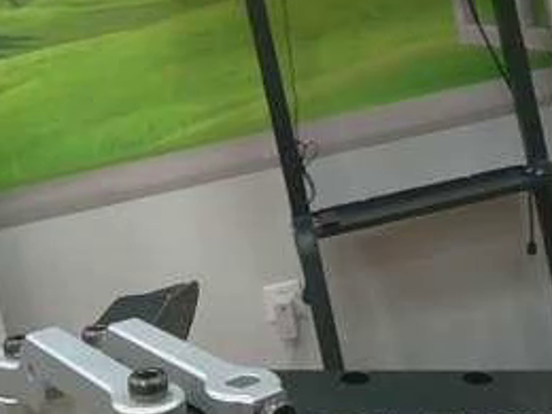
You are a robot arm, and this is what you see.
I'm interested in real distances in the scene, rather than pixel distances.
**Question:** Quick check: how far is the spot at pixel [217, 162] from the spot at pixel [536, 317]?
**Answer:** 0.81 m.

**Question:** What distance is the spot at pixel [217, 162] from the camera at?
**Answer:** 1.90 m.

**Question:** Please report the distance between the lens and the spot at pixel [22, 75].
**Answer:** 1.89 m.

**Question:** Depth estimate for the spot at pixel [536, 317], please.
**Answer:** 1.92 m.

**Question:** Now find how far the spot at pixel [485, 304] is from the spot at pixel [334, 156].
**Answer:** 0.49 m.

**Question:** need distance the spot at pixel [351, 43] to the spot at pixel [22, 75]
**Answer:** 0.74 m.

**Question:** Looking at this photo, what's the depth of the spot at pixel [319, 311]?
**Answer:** 1.65 m.

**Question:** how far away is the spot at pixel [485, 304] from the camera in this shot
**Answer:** 1.92 m.

